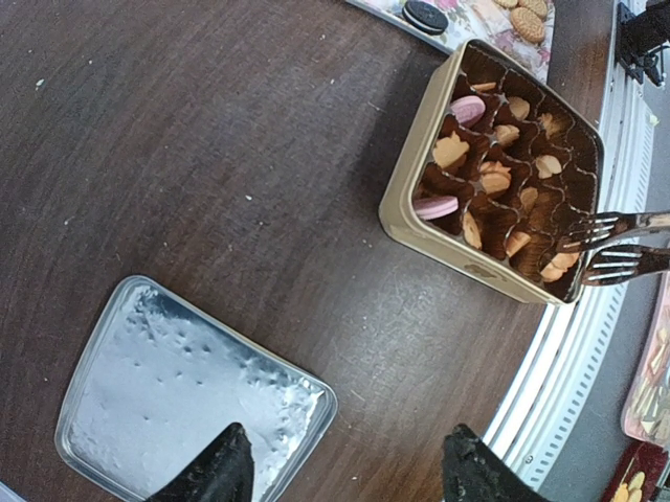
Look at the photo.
1. For someone facing the lens head-on, which arm, left or right, would have to reach across their body to touch the lid near <177, 387>?
Left
2. Measuring how far the lid near <177, 387> is from the metal rail near <586, 344>, with the tape's end hooked on the lid near <177, 387>, which way does the tape run across the photo: right or left?
Right
3. Is the metal rail near <586, 344> closer to the left or right edge of the photo?
Right
